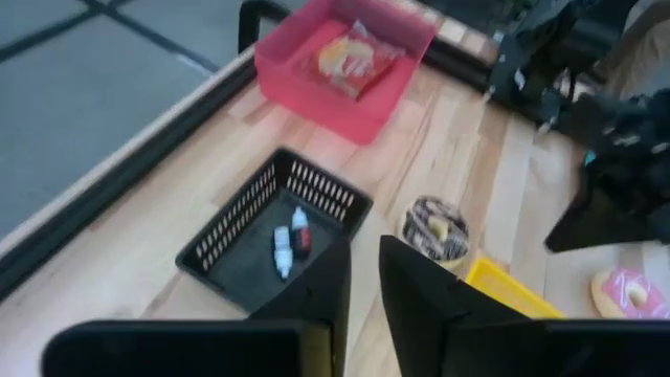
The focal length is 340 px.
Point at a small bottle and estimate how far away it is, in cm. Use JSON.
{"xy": [300, 231], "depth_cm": 34.4}
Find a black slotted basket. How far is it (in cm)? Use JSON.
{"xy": [226, 258], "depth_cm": 32.8}
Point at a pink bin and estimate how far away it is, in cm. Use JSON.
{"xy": [357, 118], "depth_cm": 41.4}
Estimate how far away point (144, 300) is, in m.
0.29
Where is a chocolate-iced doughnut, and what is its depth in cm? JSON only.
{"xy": [431, 225], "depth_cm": 37.6}
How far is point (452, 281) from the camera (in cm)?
7.3
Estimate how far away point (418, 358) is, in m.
0.07
